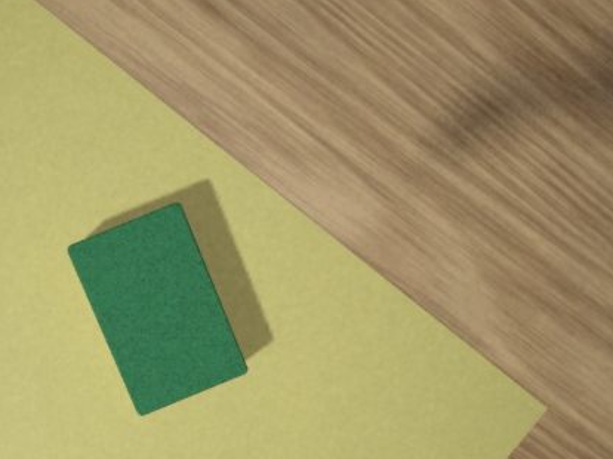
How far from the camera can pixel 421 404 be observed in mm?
336

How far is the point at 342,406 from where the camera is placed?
32.8 cm

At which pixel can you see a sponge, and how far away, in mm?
(157, 308), 286 mm

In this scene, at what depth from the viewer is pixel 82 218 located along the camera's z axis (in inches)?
11.93

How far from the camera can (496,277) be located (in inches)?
13.56

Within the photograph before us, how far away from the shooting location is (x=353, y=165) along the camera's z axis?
33.0 cm

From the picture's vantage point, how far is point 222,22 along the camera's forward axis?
0.32 metres

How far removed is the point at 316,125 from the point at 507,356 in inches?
6.40

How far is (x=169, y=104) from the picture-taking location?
0.31 metres

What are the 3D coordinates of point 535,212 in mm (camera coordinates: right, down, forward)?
(121, -8, 348)

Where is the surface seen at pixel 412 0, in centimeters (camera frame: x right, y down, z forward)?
(5.2, -11.6, 33.6)

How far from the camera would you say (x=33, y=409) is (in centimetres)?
29.7
